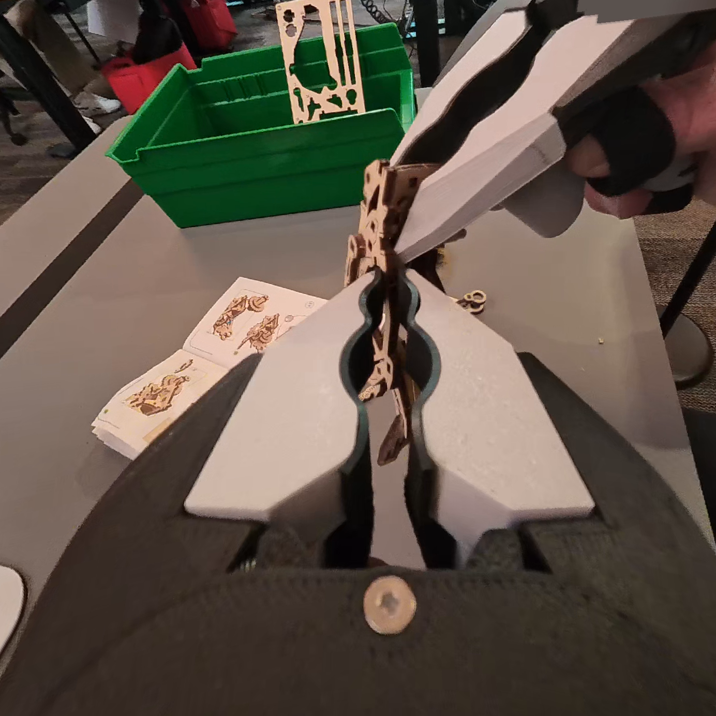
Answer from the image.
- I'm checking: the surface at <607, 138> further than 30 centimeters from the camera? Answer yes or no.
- No
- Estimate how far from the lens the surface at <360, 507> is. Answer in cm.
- Approx. 26.9 centimeters
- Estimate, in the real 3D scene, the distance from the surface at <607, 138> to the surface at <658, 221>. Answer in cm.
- Approx. 140.7 centimeters
